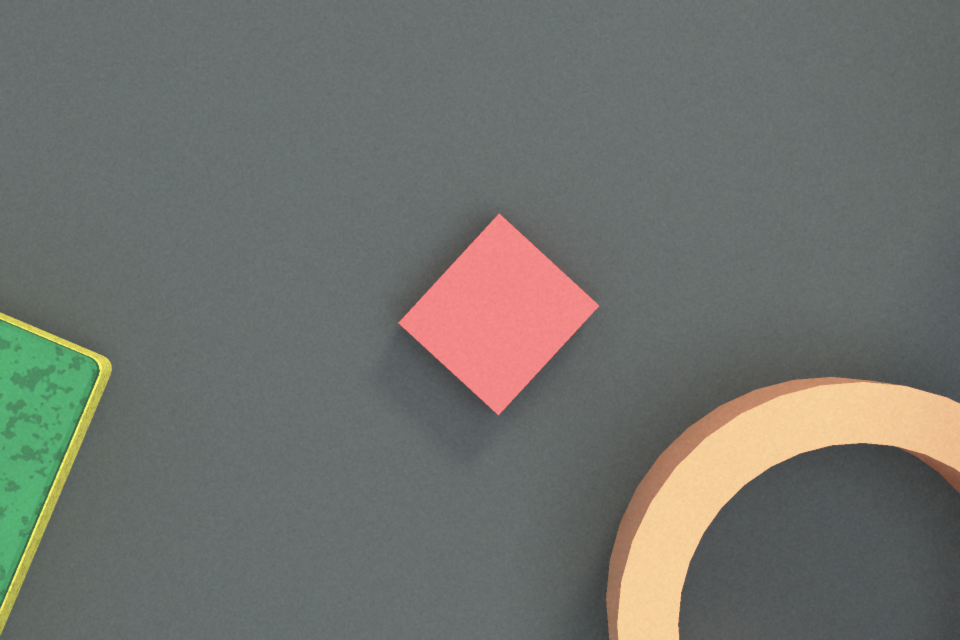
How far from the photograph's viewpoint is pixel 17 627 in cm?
58.7

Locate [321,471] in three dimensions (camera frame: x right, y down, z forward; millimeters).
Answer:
(-36, 34, 587)

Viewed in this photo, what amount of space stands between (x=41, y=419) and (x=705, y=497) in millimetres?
144

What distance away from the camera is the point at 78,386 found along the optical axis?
0.56 m

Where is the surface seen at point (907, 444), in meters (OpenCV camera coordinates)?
(0.089, 0.026, 0.539)

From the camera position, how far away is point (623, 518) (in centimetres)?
58.4

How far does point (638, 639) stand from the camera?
539mm

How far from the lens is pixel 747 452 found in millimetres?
539

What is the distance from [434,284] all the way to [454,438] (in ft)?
0.12

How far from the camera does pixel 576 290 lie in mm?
571

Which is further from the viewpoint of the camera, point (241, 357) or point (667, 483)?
point (241, 357)

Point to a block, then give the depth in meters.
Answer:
(498, 314), 0.571 meters

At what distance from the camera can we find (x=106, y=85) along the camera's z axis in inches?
23.11

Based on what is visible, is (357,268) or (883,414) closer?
(883,414)

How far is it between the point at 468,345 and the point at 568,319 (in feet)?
0.07

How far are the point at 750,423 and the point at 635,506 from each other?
4.2 cm

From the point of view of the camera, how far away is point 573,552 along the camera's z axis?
0.59 metres
